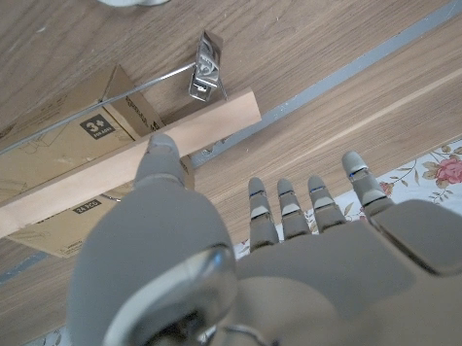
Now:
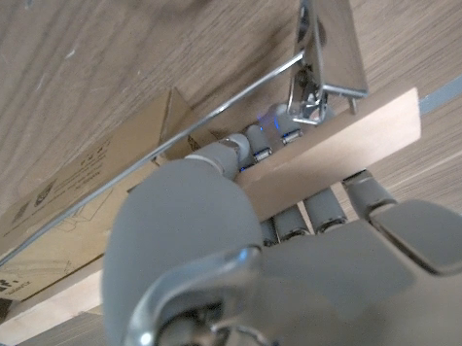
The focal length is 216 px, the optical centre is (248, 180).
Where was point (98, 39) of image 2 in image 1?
[64, 23]
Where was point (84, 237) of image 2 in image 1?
[41, 161]
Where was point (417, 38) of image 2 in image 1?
[280, 57]
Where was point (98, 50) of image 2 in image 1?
[63, 30]
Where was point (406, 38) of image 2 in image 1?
[273, 56]
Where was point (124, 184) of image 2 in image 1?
[78, 118]
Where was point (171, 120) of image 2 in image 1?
[114, 83]
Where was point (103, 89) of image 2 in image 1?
[64, 58]
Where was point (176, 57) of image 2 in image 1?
[120, 44]
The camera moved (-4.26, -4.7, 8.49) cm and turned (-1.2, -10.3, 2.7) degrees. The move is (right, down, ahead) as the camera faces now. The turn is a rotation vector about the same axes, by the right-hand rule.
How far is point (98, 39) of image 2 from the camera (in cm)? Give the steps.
Same point in image 1: (64, 23)
Lens distortion: small, but non-square pixels can throw off triangulation
Depth ≈ 12.4 cm
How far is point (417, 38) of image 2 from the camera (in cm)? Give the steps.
Same point in image 1: (280, 57)
Lens distortion: small, but non-square pixels can throw off triangulation
Depth ≈ 14.8 cm
